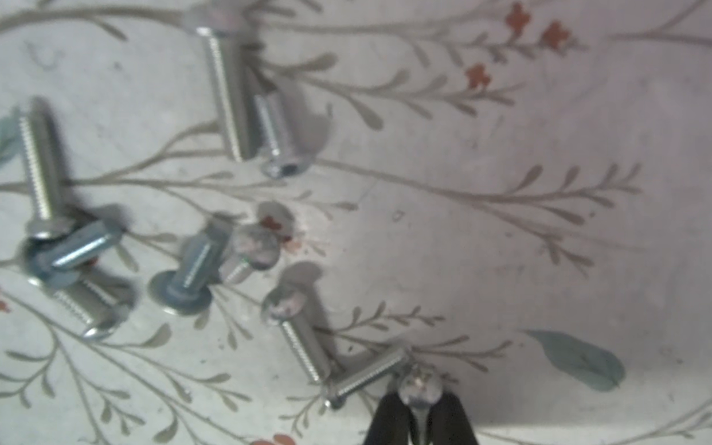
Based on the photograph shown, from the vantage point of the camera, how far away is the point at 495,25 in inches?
2.25

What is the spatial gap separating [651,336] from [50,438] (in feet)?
0.54

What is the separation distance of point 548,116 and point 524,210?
0.02m

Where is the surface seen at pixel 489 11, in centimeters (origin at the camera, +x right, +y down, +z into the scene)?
(2.1, -3.1, 5.7)

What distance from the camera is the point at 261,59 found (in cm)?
6.8

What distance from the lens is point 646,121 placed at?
58 millimetres

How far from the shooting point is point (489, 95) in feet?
0.20

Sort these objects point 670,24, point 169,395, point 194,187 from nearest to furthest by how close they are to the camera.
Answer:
point 670,24 < point 194,187 < point 169,395

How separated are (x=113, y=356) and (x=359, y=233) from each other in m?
0.07

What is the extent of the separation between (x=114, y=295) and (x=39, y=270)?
0.02m

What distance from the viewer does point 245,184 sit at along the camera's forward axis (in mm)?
80

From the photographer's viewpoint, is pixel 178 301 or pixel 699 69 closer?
pixel 699 69

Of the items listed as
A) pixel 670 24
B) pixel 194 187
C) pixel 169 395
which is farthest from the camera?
pixel 169 395

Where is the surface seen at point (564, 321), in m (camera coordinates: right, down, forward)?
(0.045, 0.020, 0.079)

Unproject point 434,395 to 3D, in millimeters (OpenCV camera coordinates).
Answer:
(19, 38, 91)

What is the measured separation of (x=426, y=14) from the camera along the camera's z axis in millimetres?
59

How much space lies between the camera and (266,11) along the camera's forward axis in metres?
0.07

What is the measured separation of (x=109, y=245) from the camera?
0.09 metres

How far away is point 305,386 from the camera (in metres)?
0.10

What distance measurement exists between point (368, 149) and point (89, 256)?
0.203 feet

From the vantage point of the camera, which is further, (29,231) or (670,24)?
(29,231)

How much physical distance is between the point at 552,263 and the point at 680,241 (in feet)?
0.08

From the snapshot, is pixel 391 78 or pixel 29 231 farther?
pixel 29 231
